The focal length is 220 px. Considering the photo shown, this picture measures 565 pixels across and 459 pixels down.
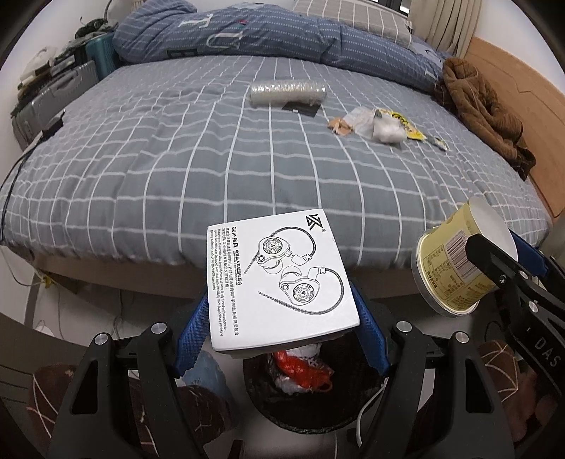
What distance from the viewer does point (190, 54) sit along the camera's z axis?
0.656 meters

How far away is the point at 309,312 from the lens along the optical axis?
0.306 ft

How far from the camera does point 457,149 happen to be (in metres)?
0.391

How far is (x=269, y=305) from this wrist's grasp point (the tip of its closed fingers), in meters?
0.035

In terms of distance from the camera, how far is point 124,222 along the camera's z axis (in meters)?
0.201

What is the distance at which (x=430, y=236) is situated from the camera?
0.486 ft

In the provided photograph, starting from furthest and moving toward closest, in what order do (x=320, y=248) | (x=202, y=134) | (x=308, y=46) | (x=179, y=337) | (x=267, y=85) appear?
(x=308, y=46) → (x=267, y=85) → (x=202, y=134) → (x=320, y=248) → (x=179, y=337)

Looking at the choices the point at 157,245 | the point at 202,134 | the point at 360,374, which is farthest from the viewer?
the point at 360,374

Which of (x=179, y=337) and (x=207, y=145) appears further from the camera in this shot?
(x=207, y=145)

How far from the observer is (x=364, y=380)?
363mm

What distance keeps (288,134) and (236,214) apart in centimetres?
15.5

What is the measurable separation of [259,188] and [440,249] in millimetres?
176

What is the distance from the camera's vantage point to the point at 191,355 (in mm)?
73

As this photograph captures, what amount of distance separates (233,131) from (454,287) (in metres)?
0.311

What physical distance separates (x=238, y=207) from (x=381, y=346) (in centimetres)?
17.9

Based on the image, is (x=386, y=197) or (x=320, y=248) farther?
(x=386, y=197)

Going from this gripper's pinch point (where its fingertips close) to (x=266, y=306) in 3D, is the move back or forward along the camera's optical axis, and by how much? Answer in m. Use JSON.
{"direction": "back", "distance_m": 0.035}

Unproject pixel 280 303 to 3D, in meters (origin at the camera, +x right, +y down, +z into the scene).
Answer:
(0.000, 0.033, 0.096)

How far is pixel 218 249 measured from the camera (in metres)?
0.113

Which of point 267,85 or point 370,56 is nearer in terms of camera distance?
point 267,85

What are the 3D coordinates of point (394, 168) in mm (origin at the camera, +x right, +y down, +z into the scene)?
(156, -86, 260)

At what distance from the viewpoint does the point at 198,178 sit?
21.7 centimetres

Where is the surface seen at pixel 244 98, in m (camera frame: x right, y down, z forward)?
(-0.068, -0.251, 0.351)

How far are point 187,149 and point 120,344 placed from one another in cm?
23.6

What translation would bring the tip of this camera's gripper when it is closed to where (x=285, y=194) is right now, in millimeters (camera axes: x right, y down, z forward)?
(5, -74, 92)

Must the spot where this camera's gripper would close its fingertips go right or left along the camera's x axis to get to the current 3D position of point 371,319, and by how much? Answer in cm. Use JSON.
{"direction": "right", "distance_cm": 3.8}

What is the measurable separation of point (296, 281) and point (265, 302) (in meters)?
0.018
